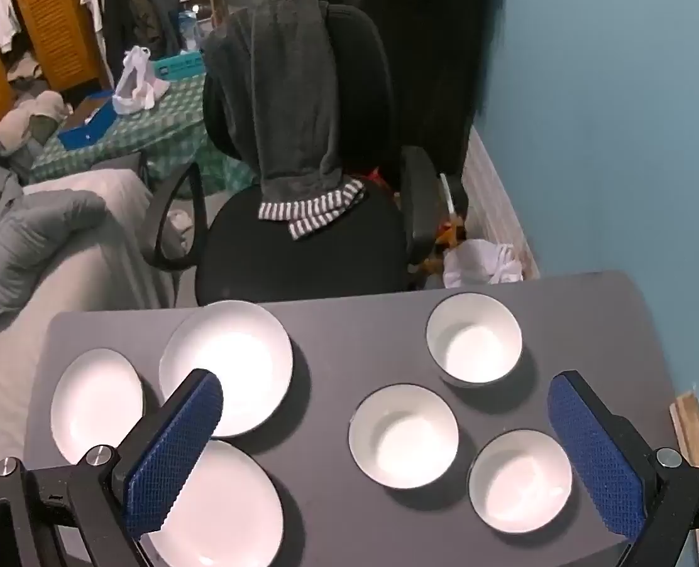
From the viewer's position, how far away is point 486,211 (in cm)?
112.5

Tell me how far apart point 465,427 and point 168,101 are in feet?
5.555

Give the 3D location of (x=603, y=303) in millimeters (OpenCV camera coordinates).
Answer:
(354, 32, 461)

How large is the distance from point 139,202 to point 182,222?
337mm

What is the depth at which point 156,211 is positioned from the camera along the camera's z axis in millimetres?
712

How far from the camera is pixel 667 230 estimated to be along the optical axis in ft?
1.253

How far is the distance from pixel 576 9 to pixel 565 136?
249mm

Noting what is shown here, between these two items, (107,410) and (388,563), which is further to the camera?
(107,410)

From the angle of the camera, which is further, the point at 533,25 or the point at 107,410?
the point at 533,25

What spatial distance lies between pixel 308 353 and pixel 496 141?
80.5 cm

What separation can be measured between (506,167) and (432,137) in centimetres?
30.9

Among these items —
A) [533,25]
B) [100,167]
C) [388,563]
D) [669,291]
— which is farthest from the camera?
[100,167]

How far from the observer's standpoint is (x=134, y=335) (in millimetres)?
489

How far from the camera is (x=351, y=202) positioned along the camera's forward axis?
86.9 cm

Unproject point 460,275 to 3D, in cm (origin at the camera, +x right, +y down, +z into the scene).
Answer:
(27.0, -1.9, 92.0)

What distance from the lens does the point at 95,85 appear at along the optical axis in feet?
5.611

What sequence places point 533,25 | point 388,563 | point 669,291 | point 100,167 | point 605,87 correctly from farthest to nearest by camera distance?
point 100,167, point 533,25, point 605,87, point 669,291, point 388,563

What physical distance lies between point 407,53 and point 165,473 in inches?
41.59

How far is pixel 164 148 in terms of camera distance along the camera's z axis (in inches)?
55.23

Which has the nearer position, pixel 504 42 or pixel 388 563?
pixel 388 563

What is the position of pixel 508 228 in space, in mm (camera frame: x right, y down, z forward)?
(424, -145, 968)

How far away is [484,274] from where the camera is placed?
0.886m

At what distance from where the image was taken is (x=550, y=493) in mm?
315
